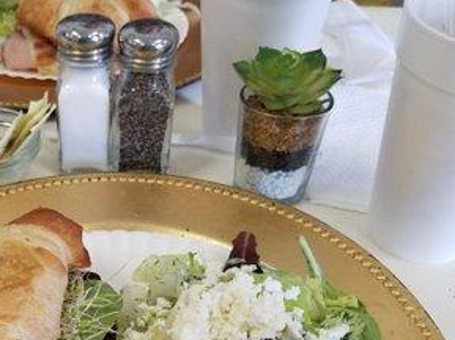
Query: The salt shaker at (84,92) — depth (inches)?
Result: In this image, the depth of the salt shaker at (84,92) is roughly 26.7 inches.
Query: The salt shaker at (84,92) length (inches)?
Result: The longest measurement of the salt shaker at (84,92) is around 3.8 inches.
